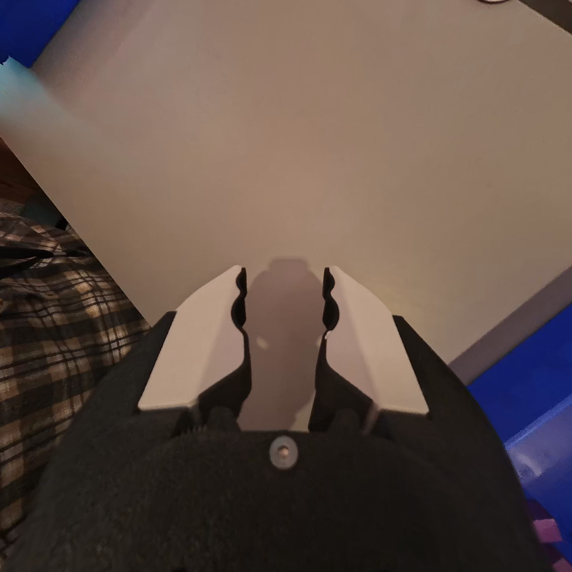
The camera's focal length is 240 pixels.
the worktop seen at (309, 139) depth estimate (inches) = 11.8
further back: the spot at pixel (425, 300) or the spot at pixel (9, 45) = spot at pixel (9, 45)
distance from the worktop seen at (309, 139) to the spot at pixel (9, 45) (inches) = 19.1
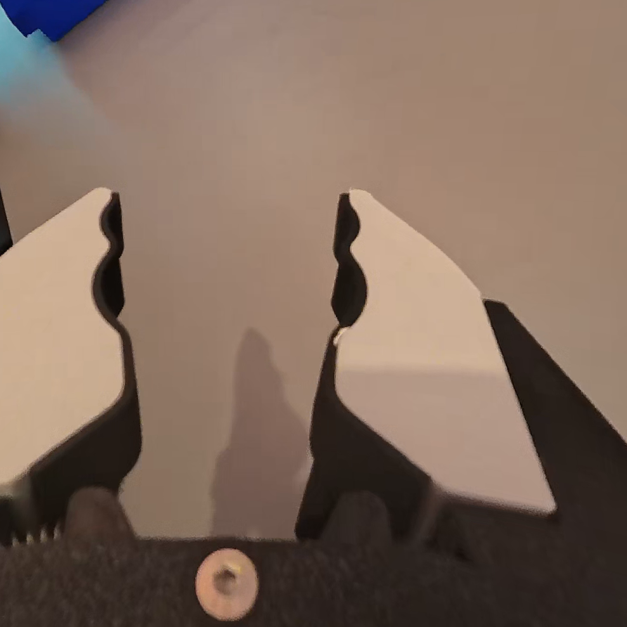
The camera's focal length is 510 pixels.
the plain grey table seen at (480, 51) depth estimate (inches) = 12.8
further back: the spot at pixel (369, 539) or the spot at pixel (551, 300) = spot at pixel (551, 300)
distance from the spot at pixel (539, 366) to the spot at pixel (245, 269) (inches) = 9.9
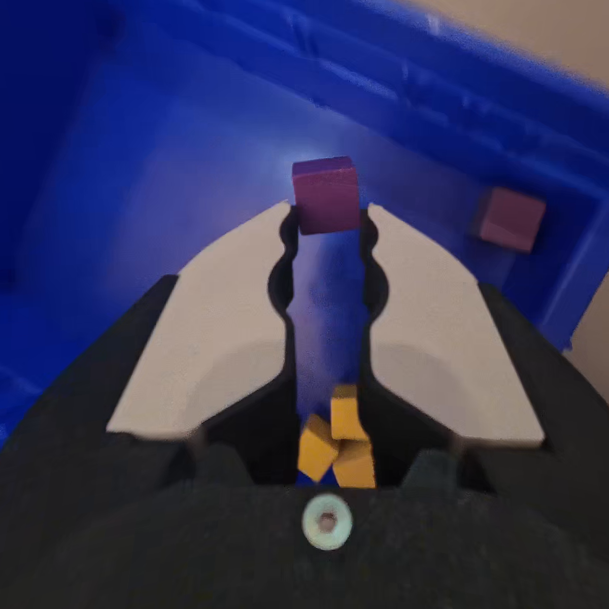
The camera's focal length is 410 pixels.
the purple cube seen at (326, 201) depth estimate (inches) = 4.9
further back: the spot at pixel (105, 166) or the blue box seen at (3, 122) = spot at pixel (105, 166)
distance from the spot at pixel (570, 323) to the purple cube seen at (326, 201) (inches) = 4.6
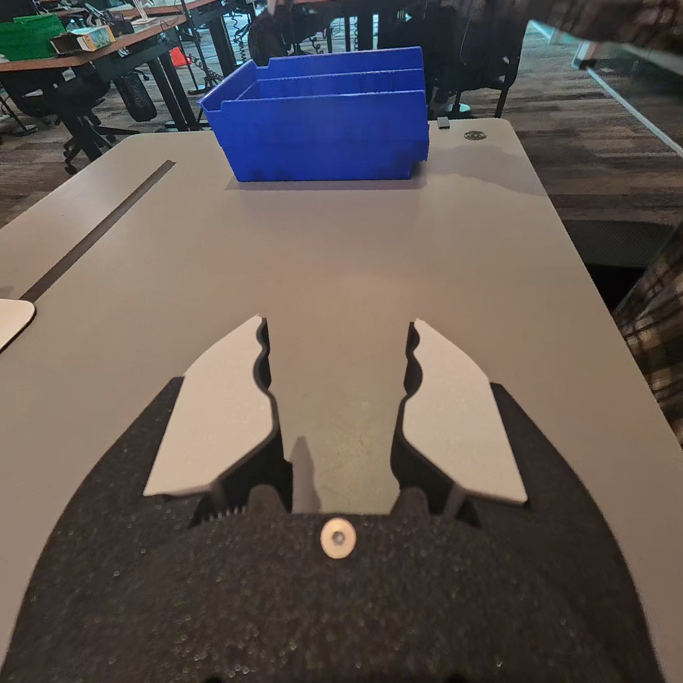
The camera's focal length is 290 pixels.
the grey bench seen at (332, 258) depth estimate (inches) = 12.6
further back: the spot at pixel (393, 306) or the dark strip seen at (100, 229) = dark strip seen at (100, 229)
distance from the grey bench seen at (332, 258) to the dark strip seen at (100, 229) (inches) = 13.4
